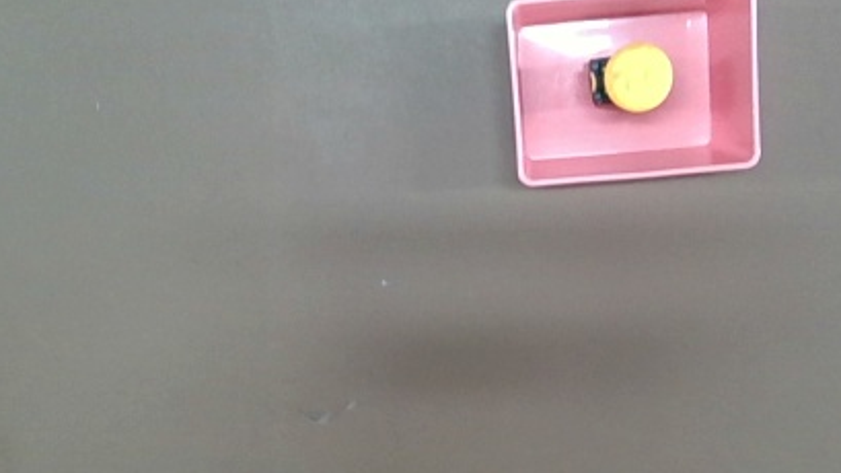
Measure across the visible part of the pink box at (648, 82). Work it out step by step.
Actual size ≈ 15.5 cm
Edge pixels: (512, 94), (756, 73)
Size in pixels = √((756 − 512)² + (94 − 73)²) = 245 px
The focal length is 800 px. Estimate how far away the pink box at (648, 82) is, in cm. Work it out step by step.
Distance = focal length × actual size / size in pixels = 800 × 15.5 / 245 = 50.6 cm
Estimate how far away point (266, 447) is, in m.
0.586
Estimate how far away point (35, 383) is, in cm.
58.0
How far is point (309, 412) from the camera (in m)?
0.581
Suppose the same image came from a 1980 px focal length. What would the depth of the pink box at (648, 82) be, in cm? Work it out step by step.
Distance = focal length × actual size / size in pixels = 1980 × 15.5 / 245 = 125.3 cm
